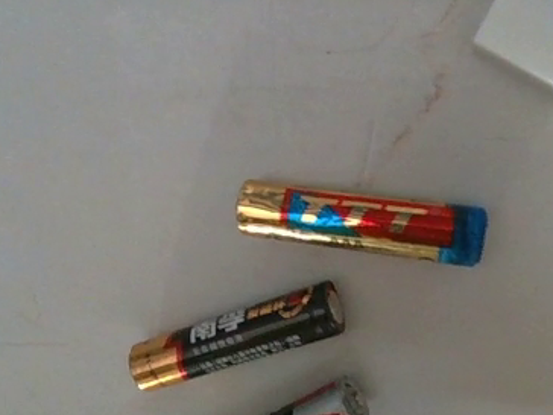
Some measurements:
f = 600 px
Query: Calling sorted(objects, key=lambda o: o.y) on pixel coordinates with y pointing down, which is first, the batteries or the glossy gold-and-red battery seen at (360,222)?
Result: the glossy gold-and-red battery
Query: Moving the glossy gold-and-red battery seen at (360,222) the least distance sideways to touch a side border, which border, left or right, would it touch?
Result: right
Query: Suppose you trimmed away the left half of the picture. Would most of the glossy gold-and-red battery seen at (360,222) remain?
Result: yes
